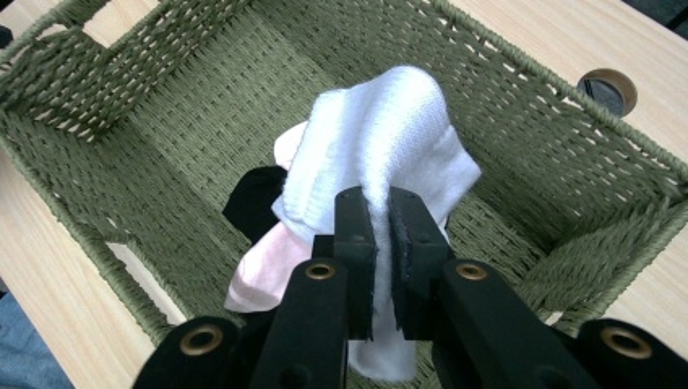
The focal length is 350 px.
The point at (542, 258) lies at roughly 28 cm from the camera.
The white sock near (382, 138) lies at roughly 12 cm from the camera.
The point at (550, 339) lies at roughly 5 cm from the camera.
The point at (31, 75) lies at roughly 26 cm from the camera.
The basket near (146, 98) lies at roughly 35 cm from the camera.
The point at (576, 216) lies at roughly 27 cm from the camera.
